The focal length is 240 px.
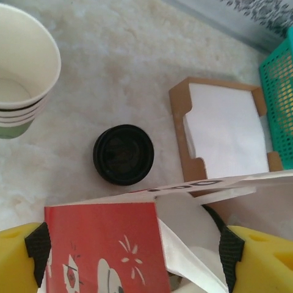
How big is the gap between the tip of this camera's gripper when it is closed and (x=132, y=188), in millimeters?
291

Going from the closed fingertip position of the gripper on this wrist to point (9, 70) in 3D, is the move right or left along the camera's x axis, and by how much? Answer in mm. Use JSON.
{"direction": "left", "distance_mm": 147}

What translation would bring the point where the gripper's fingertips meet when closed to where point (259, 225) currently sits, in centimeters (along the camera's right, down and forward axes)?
(13.1, 5.4, 18.1)

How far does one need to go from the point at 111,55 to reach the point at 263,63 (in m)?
0.421

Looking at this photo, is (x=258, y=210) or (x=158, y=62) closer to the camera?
(x=258, y=210)

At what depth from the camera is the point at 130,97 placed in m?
0.420

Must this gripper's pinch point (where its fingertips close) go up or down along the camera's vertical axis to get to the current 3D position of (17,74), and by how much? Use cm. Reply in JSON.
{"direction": "up", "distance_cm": 11.6}

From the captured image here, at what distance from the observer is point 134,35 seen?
458 millimetres

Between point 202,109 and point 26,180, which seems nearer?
point 26,180

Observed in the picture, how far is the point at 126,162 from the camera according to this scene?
1.196ft

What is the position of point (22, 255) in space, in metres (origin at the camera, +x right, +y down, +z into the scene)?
(-0.039, 0.034, 0.072)

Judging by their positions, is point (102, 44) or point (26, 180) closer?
point (26, 180)

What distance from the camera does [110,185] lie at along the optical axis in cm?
36.4

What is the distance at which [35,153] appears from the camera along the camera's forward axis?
32.0 centimetres

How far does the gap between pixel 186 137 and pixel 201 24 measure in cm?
30.9

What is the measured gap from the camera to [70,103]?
14.24 inches

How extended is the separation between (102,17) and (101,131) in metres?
0.214

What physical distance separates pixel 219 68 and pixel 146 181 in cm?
33.7

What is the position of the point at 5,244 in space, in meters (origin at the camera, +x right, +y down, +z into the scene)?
(-0.043, 0.030, 0.070)

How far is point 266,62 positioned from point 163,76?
317 millimetres

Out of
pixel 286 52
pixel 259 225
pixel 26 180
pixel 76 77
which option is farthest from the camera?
pixel 286 52

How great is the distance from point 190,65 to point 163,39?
0.079m

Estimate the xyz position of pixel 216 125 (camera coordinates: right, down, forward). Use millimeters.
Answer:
(131, -40, 460)

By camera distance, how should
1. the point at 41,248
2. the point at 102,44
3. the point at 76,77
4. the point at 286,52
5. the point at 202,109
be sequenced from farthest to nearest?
the point at 286,52 > the point at 202,109 > the point at 102,44 > the point at 76,77 > the point at 41,248

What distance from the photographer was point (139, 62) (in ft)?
1.471

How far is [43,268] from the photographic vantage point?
89 mm

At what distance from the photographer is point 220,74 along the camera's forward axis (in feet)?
1.841
